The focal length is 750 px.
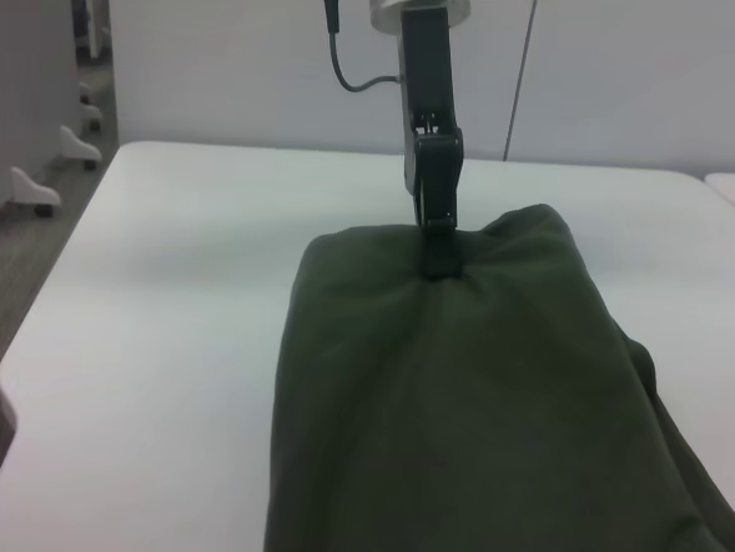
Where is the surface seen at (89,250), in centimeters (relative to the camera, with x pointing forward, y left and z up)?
(54.8, 20.1, 1.8)

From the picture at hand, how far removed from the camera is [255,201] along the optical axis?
0.660 metres

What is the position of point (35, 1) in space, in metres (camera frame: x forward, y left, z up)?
(2.393, 1.041, 0.860)

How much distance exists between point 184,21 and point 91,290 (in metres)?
0.335

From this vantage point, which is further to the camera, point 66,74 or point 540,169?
point 66,74

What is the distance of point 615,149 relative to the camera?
833 mm

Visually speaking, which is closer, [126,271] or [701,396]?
[701,396]

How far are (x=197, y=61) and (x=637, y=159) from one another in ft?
1.576

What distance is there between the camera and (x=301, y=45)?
75.0 cm

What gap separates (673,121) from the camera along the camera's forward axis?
824mm

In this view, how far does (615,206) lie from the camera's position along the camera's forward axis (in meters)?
0.724

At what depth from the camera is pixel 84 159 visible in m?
2.719

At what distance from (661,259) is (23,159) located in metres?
2.182

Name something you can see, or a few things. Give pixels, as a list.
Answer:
- shirt [447,411]

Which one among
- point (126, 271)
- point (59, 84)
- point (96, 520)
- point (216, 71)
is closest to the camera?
point (96, 520)

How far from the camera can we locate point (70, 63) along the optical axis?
2.715 meters

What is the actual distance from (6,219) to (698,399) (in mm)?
2212

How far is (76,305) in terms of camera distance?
1.582 feet
